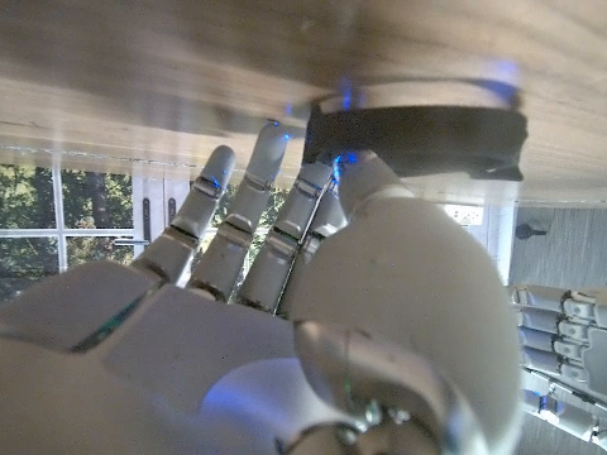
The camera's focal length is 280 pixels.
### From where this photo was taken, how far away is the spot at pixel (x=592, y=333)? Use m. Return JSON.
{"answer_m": 0.251}

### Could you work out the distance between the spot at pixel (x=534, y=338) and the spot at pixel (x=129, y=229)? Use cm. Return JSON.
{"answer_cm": 60.4}

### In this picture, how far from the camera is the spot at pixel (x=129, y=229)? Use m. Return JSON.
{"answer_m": 0.513}

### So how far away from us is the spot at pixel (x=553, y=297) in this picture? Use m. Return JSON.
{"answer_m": 0.284}

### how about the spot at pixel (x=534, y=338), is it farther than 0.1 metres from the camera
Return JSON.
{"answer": true}

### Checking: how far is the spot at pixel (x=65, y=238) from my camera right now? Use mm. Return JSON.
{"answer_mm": 479}

